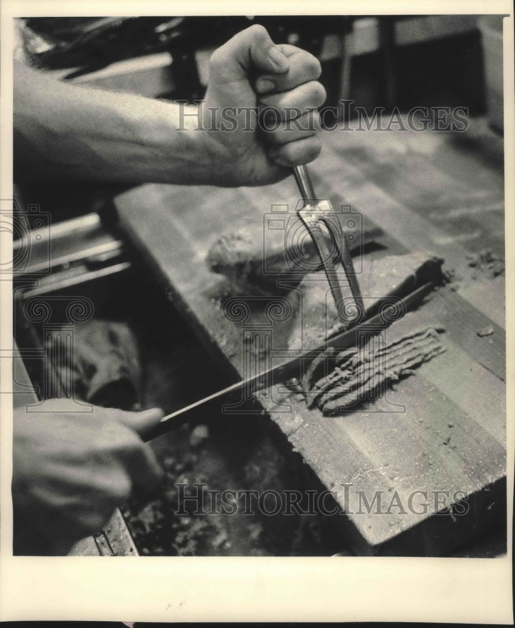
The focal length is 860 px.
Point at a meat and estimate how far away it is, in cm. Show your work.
Position in the image: (274, 254)
Edges: (208, 266), (382, 233)
Span in pixels = √((382 − 208)² + (266 − 233)²) = 177 px
True span ≈ 23.0 cm
Depth = focal length × true span / span in pixels = 860 × 23.0 / 177 = 111.8 cm
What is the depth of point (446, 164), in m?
1.330
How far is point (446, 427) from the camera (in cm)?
98.6
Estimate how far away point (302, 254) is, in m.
1.113
